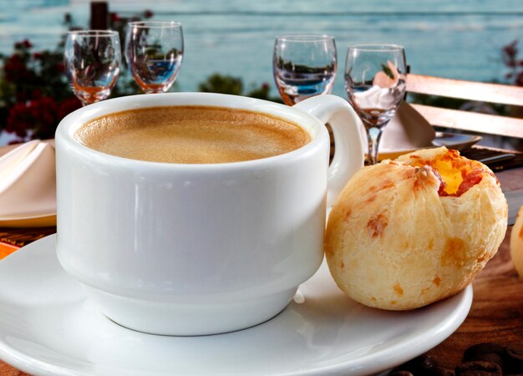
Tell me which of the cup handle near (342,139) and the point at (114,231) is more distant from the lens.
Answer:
The cup handle near (342,139)
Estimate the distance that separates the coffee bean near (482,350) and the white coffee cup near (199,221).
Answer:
Approximately 3.6 in
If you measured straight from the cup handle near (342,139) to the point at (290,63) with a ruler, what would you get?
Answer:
Approximately 6.9 in
